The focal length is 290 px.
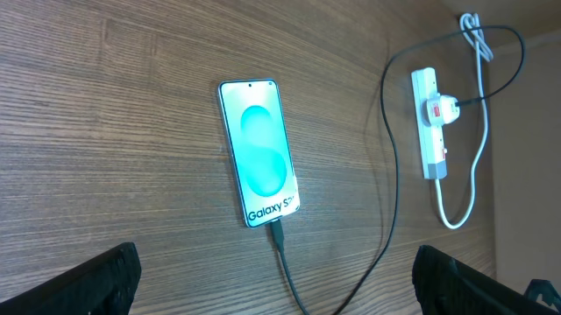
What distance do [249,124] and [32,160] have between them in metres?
0.17

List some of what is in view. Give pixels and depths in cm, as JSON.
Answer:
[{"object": "white plug", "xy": [436, 111], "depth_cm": 48.5}]

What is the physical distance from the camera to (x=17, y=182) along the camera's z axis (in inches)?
7.10

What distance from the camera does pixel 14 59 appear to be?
0.18 m

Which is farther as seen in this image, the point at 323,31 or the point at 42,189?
the point at 323,31

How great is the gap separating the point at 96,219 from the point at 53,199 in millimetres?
30

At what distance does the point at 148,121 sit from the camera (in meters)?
0.23

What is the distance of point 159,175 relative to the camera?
0.770ft

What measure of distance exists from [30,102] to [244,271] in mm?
219

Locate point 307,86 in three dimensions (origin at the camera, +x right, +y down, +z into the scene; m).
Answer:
(0.032, -0.088, 0.348)

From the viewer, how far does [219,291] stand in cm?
26.3

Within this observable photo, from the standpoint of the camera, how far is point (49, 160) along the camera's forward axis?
0.625 feet

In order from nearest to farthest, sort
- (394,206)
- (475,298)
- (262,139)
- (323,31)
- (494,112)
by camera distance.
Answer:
(475,298), (262,139), (323,31), (394,206), (494,112)

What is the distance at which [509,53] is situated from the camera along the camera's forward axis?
2.555ft

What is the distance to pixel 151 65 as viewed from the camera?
9.24 inches

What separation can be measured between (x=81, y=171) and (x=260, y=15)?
0.23 meters

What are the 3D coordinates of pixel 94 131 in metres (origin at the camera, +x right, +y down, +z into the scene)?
(-0.138, -0.020, 0.207)

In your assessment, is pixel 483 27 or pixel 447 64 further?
pixel 483 27
